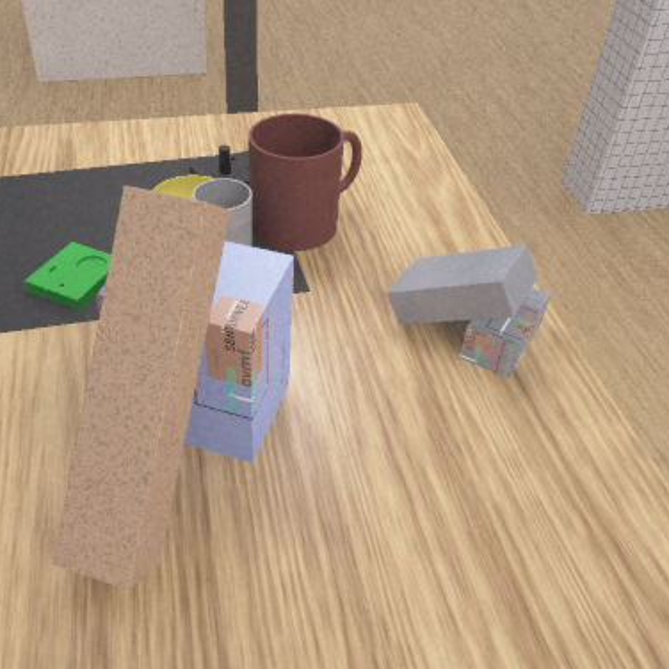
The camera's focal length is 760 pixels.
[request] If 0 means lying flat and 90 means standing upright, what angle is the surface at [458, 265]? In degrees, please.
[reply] 30
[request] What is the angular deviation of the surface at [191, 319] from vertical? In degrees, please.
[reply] 1
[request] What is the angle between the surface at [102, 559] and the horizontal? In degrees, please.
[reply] 53
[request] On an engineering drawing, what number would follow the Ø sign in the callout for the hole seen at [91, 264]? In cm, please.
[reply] 2.7
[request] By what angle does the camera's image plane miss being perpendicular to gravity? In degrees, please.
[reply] 48
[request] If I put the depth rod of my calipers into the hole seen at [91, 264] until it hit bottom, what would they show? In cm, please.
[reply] 0.3
